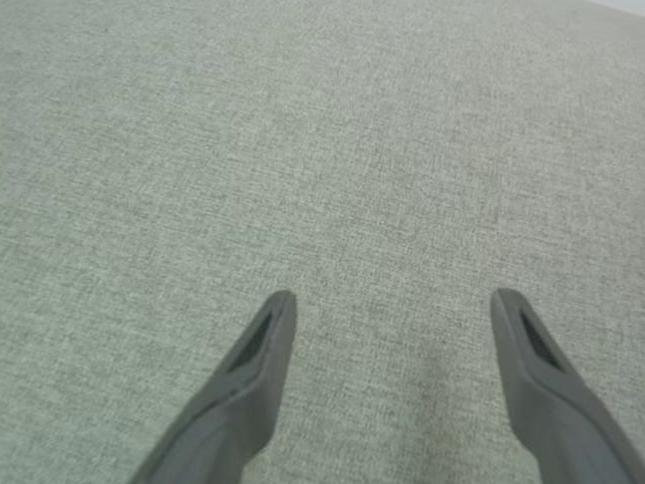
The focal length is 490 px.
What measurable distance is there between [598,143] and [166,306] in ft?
0.573

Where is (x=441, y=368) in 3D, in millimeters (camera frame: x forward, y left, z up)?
(133, -33, -35)

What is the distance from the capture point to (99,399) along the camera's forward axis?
12.9cm

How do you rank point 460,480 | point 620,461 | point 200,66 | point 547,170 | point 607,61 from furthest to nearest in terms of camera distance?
point 607,61 > point 200,66 > point 547,170 > point 460,480 > point 620,461

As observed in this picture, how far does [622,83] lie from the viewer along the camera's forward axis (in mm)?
227

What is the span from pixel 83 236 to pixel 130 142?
0.041 meters

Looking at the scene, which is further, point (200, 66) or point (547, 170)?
point (200, 66)

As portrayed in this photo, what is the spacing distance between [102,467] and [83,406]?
16 millimetres

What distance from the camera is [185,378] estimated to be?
0.434ft

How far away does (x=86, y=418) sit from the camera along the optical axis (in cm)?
12.7

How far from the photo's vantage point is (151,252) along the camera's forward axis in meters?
0.152

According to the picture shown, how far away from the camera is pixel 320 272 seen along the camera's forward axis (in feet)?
0.491

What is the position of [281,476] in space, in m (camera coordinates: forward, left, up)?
(0.120, 0.010, -0.058)

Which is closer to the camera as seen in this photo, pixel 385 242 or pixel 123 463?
pixel 123 463

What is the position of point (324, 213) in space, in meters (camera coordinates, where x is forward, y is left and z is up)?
(0.162, -0.001, 0.009)

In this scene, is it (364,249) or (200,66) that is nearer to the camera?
(364,249)

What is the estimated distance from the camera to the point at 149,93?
196 mm

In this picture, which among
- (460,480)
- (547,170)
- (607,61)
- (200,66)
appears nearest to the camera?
(460,480)

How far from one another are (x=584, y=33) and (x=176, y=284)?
26.8 centimetres

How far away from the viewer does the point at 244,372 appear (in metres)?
0.083

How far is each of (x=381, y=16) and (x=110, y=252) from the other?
182 mm

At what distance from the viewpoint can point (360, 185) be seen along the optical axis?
170 millimetres
